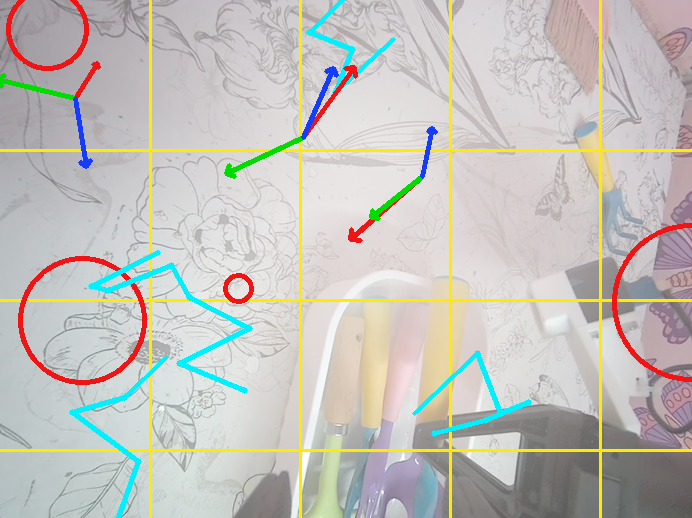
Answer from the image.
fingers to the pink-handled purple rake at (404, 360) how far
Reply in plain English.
My estimate: 0.202 m.

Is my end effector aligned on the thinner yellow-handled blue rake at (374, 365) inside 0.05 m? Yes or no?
no

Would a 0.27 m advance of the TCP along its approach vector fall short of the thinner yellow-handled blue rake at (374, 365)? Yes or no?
no

